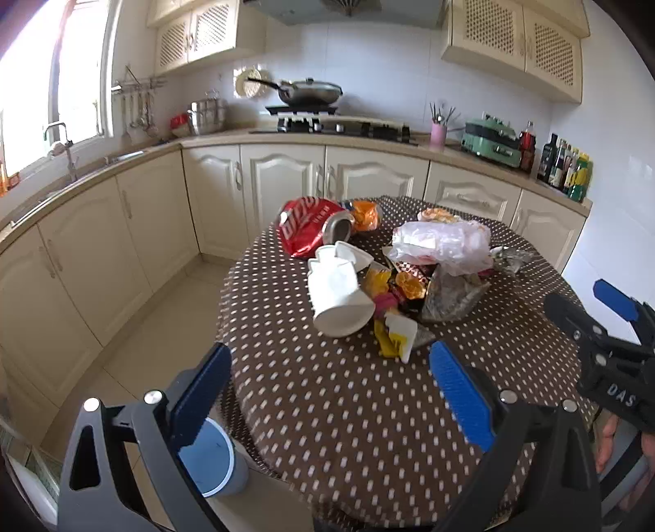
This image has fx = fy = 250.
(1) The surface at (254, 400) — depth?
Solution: The camera is 175 millimeters from the surface at (254, 400).
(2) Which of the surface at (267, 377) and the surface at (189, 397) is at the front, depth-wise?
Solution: It's the surface at (189, 397).
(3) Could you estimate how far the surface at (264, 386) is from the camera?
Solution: Estimated at 184 millimeters.
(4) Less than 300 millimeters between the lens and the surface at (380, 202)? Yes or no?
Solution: no
